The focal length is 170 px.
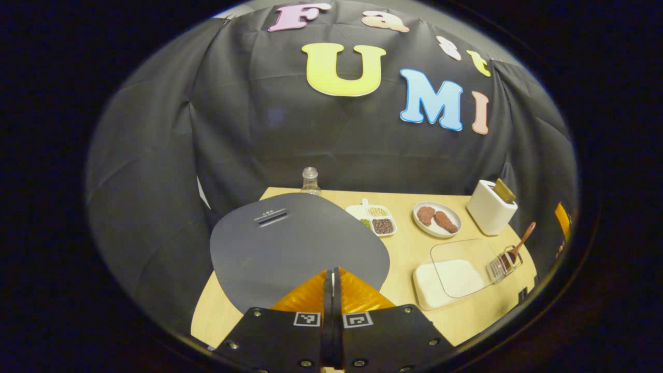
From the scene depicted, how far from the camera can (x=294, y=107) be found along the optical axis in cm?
59.0

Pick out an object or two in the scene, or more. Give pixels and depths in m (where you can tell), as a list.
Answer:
- spoon [520, 241]
- white toaster [490, 207]
- small bottle [310, 181]: 0.491 m
- rice cooker [290, 243]

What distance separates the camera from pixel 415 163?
762 mm

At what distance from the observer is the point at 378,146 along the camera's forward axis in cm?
71.0

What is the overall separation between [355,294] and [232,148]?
77.4cm

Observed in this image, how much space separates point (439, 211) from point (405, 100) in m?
0.585

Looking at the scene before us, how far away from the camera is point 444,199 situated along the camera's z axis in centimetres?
77.3

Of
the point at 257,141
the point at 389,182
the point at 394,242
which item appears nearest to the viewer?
the point at 394,242

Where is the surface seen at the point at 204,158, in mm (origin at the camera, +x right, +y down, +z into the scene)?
(-586, -170, 594)

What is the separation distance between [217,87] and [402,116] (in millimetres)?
851

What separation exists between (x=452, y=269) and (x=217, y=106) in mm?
1092

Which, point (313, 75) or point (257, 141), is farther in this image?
point (257, 141)

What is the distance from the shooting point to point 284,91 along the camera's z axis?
0.545 metres

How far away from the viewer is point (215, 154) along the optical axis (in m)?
0.607

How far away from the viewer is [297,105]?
58.6cm

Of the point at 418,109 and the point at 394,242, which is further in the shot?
the point at 418,109

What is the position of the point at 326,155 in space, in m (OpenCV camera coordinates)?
(-0.018, -0.176, 0.721)

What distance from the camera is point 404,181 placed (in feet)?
2.694
